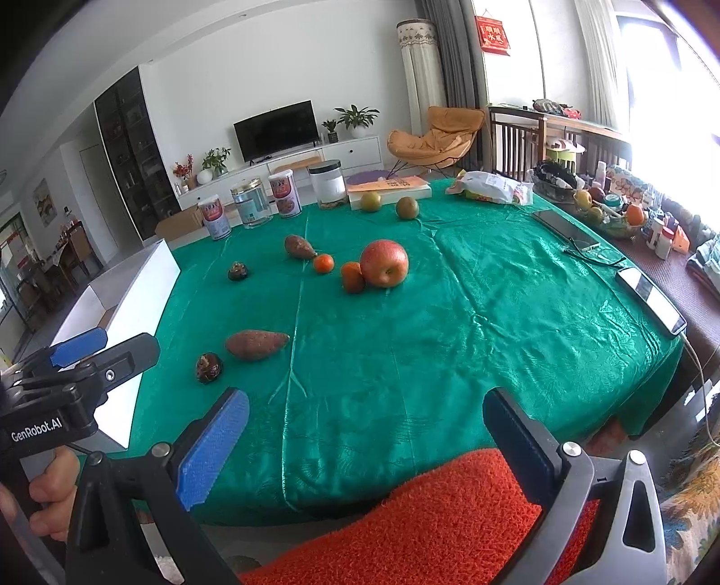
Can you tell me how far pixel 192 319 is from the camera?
42.4 cm

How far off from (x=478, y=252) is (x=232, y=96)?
3132 mm

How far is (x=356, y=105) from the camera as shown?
2.365 m

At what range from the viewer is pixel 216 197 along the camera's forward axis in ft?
2.058

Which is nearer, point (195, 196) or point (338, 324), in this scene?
point (338, 324)

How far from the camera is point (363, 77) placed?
7.125ft

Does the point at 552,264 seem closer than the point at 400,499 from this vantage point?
No

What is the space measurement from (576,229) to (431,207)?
1.100 ft

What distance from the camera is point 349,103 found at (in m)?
2.349

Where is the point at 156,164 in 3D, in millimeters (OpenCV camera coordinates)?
(-2385, -1664, 2191)

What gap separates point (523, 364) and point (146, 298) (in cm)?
61.2

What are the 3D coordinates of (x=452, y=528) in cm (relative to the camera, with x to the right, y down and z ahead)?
(5.5, 13.7, 12.7)

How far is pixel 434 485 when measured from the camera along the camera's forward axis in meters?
0.168

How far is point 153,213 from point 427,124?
3.317 metres

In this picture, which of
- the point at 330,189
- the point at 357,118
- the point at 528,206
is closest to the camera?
the point at 528,206

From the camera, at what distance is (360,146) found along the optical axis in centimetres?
255.9

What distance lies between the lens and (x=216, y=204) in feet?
2.068

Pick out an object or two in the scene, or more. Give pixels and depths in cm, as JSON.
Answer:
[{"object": "table", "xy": [495, 315], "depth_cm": 32.2}, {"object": "apple", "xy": [384, 263], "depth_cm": 36.1}, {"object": "white box", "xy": [135, 306], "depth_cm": 36.6}]
